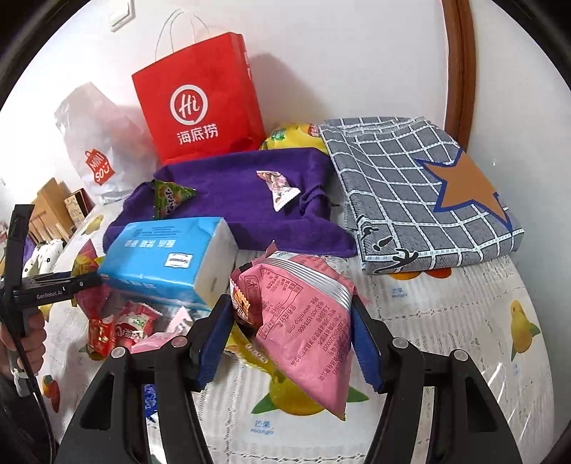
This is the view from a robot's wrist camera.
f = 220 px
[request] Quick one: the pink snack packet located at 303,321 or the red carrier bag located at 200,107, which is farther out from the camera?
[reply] red carrier bag
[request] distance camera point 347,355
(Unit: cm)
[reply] 8.9
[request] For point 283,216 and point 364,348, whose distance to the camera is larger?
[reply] point 283,216
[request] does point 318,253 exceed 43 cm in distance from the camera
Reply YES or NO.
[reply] NO
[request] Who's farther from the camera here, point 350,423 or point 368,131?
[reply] point 368,131
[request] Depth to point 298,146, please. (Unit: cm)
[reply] 37.7
